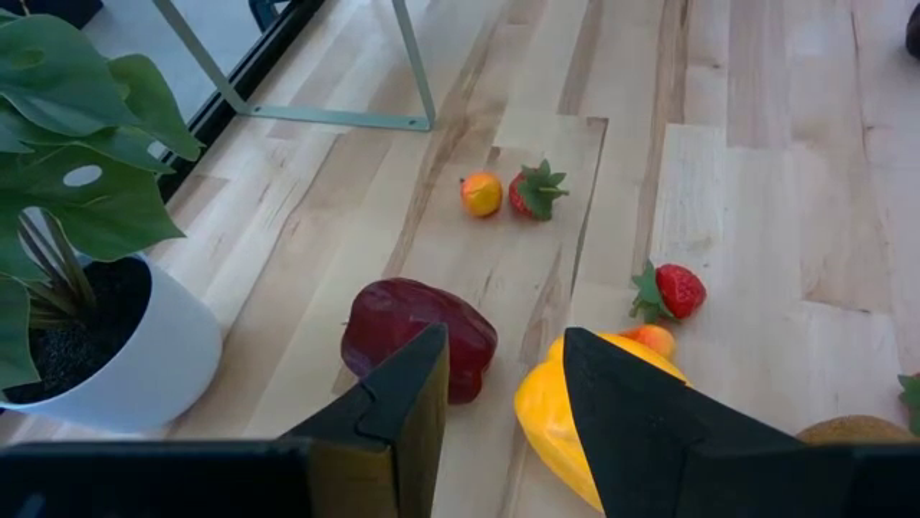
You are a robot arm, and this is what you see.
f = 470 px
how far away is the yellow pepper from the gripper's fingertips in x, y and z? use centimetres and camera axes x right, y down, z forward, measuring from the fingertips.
(2.4, 4.1, 10.0)
